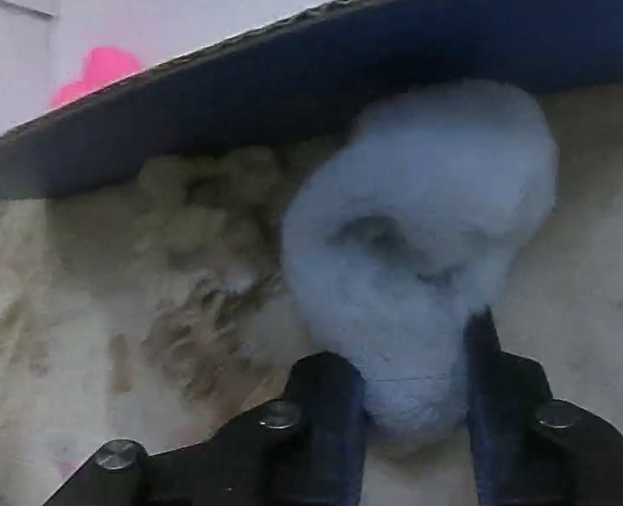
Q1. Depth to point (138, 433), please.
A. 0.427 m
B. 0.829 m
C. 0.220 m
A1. C

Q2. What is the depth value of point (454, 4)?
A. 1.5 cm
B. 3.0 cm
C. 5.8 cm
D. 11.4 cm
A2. C

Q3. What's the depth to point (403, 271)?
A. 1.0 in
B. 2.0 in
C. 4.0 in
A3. C

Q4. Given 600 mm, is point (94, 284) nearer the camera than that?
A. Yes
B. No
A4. A

